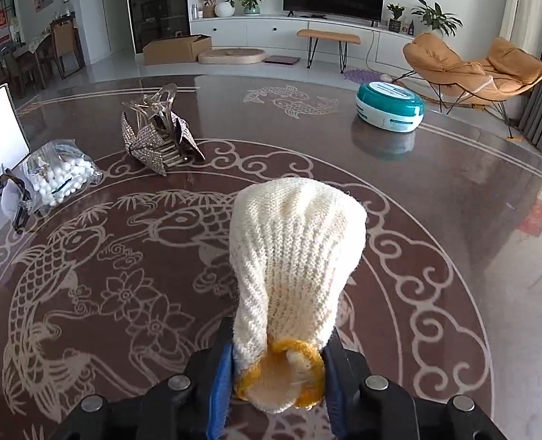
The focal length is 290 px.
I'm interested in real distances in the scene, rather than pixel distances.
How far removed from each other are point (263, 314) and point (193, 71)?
8.167 feet

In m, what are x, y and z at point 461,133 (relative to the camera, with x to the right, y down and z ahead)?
(0.222, -0.108, 0.283)

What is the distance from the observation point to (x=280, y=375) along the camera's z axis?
0.280 ft

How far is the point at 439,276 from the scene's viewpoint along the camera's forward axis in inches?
5.66

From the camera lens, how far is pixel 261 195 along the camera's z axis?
0.379 feet

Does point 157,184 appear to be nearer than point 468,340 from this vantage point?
No

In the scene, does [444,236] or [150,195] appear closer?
[444,236]

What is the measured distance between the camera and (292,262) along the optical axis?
9.8 cm

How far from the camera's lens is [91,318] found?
12.5 cm

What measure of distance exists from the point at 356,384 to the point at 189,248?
11.6 cm

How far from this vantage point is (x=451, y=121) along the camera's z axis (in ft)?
1.00

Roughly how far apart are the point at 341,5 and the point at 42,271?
280.7 cm

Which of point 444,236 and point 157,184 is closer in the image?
point 444,236

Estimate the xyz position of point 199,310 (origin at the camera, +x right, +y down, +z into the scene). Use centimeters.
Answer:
(-3.4, 4.2, 13.1)

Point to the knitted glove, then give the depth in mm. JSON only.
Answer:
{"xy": [294, 259], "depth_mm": 98}

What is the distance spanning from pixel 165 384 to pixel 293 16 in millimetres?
2854

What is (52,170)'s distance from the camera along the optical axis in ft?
0.59

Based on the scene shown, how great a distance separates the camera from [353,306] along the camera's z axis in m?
0.13

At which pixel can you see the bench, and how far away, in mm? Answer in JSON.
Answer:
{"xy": [330, 36], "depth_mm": 1940}
